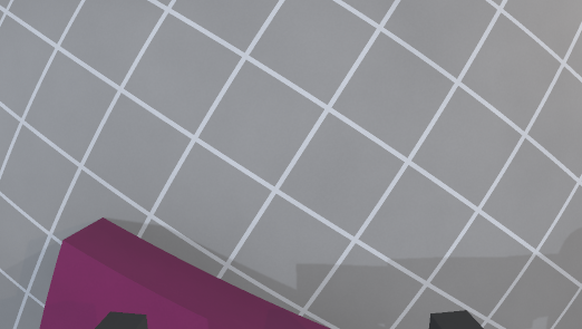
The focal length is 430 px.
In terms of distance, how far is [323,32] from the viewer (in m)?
0.150

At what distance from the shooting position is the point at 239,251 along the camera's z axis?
162 mm

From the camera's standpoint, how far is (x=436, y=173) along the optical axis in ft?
0.510

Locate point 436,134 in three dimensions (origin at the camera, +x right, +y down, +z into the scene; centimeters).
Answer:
(5.4, -1.1, 15.4)

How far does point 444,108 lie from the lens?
152mm

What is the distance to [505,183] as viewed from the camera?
0.155 m

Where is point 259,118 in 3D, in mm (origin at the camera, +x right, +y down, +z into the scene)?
(-12, -17, 155)

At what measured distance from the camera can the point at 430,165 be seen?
15.5cm

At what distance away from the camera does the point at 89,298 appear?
13.2 cm

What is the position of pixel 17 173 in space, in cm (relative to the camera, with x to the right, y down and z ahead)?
(-12.0, 0.4, 16.1)

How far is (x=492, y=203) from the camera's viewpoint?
0.513 ft

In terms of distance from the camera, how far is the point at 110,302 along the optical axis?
132mm
